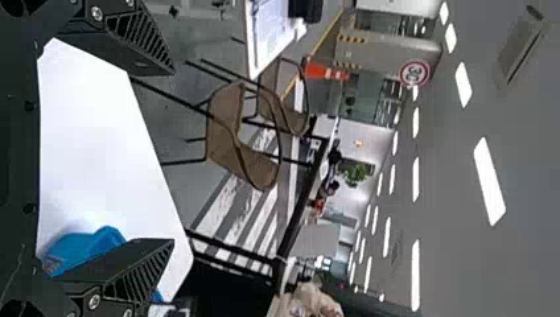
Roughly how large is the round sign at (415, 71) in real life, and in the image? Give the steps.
Real span ≈ 38.6 cm
Endpoints: (415, 61), (415, 85)
Span in the image = 85 − 61 = 24 px
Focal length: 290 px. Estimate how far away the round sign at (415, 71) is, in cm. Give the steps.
Depth = focal length × real span / span in the image = 290 × 38.6 / 24 = 466.4 cm
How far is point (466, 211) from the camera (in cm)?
370.8
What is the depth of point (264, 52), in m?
1.178
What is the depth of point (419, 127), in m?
7.501
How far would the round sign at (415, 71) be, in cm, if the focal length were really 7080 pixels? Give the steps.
Depth = focal length × real span / span in the image = 7080 × 38.6 / 24 = 11387.0 cm
